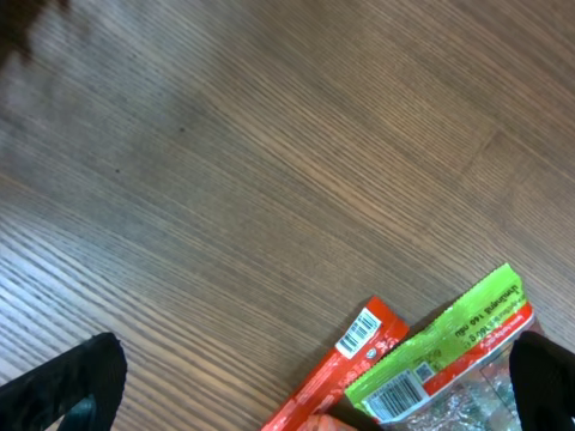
Q: Depth to pixel (32, 164), please.
A: ~10 inches
Q: camera to pixel (569, 323) distance pls
A: ~10 inches
Q: How far off is pixel (564, 23) from whoever took this picture?
A: ~9 inches
Q: Say the depth of pixel (236, 58).
A: ~9 inches
